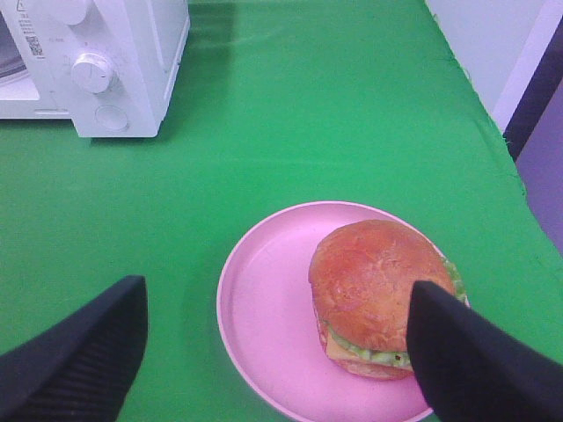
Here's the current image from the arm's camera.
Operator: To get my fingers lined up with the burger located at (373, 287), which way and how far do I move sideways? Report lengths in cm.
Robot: 6.4 cm to the right
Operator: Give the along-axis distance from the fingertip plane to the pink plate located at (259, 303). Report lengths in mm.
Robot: About 221 mm
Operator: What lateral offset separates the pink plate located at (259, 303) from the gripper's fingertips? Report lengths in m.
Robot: 0.014 m to the left
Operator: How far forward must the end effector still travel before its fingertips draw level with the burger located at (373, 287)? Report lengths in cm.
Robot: About 15.1 cm
